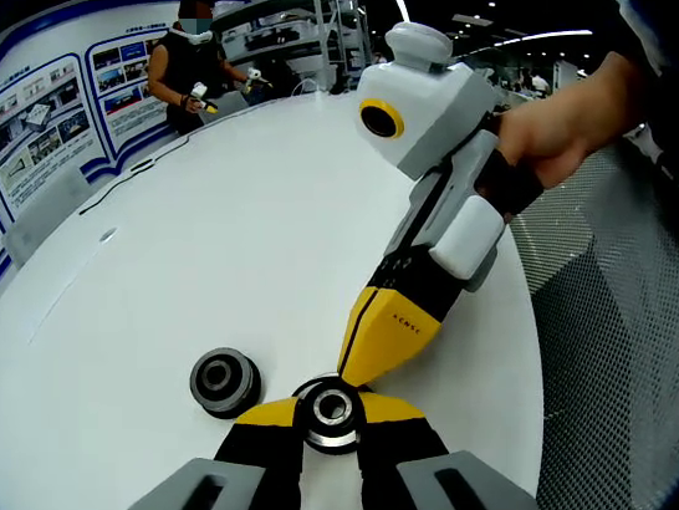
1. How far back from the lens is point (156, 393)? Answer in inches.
Approx. 5.3 in
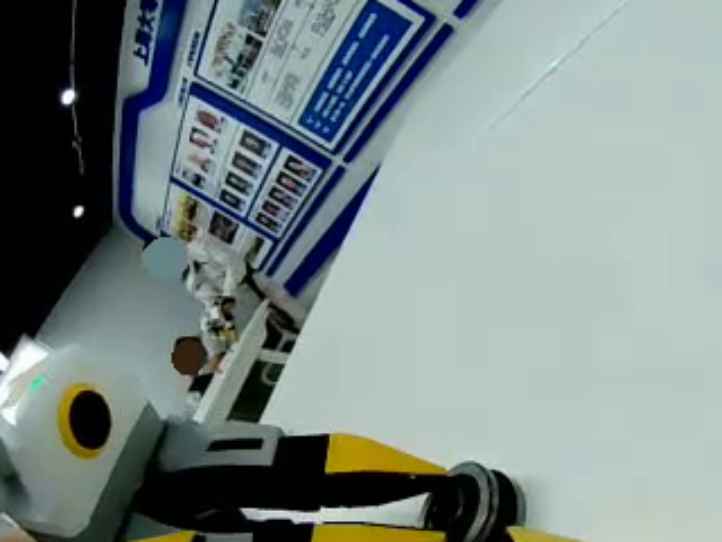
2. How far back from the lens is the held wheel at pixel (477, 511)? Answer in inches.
Approx. 5.7 in
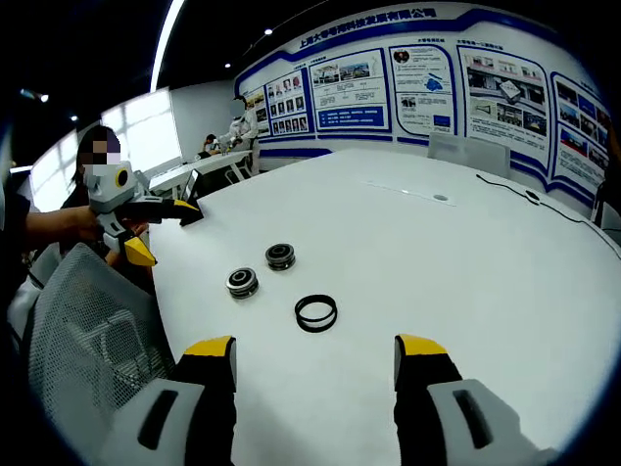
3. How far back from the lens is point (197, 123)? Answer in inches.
Approx. 131.4 in
